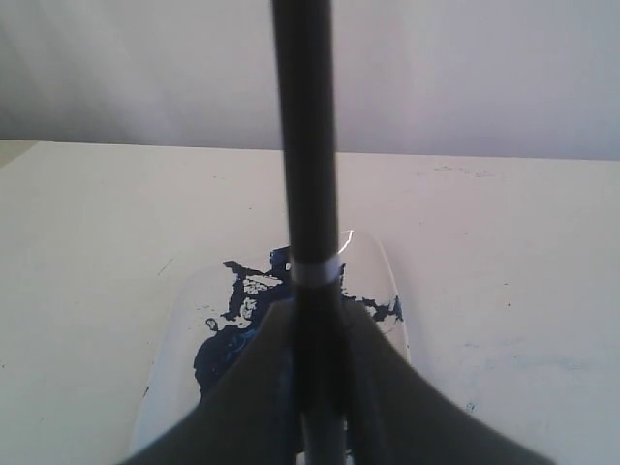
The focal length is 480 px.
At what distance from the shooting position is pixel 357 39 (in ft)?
2.053

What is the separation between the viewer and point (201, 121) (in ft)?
2.970

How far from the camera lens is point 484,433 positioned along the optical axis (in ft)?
0.212

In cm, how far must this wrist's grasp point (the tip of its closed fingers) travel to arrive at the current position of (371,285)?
34.9

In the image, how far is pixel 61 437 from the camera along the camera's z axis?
44.1 cm

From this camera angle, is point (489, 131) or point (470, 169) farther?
point (489, 131)

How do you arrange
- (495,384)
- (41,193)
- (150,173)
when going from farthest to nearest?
(41,193), (150,173), (495,384)

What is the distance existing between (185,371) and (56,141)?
867 millimetres

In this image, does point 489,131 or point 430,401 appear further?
point 489,131

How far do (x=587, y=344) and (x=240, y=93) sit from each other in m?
0.623

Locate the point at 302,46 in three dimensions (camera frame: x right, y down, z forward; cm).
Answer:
(-0.1, -2.6, 7.5)

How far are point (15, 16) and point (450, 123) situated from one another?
872mm

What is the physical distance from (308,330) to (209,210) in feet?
1.954

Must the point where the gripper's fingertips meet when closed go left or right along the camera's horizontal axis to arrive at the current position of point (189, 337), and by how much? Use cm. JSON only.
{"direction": "left", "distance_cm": 12.3}

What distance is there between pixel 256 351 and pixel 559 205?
46.6 cm

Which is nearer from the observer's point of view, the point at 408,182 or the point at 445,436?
the point at 445,436

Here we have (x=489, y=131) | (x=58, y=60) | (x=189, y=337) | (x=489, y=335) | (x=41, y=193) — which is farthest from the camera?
(x=58, y=60)

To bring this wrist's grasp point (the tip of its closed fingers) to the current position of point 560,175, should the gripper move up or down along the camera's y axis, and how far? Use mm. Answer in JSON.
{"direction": "up", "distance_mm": 72}

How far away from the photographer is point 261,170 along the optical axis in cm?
72.3

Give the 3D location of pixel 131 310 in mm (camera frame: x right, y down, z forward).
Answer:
(-205, 114, 554)

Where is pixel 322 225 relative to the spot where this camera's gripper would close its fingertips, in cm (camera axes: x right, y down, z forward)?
(0.1, -3.1, -3.3)

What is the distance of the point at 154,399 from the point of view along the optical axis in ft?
1.427

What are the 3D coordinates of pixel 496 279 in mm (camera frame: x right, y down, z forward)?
(168, 61, 432)

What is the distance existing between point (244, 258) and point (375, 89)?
29.9cm

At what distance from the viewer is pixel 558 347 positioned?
36.6cm

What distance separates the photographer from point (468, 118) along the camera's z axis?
2.061ft

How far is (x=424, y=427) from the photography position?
0.066m
